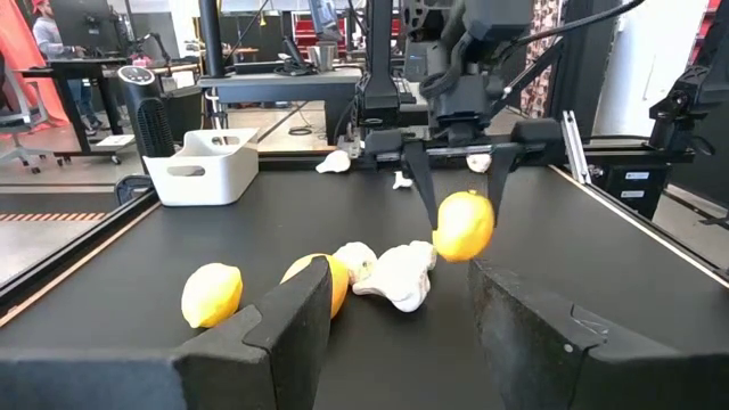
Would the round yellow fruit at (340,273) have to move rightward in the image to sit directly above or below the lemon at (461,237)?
yes

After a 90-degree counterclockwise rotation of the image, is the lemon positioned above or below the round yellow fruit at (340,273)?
above

